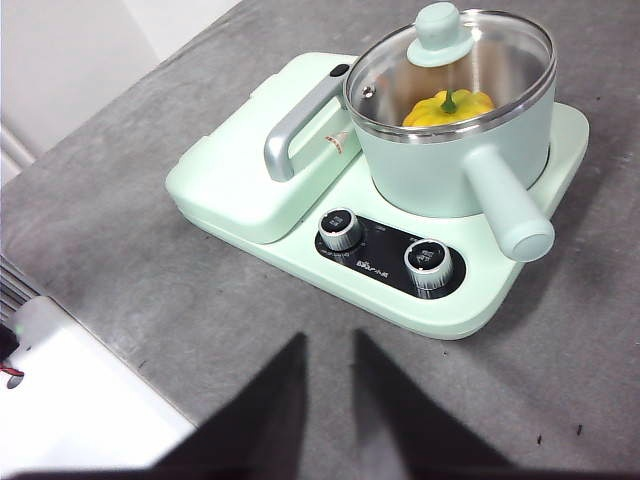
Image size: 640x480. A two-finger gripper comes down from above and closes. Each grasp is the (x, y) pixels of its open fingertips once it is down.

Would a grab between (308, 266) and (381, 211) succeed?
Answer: No

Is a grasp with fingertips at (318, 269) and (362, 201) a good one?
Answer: No

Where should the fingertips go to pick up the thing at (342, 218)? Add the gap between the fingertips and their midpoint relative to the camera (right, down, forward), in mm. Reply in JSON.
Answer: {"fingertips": [[311, 217], [375, 253]], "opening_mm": 79, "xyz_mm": [12, -4, 383]}

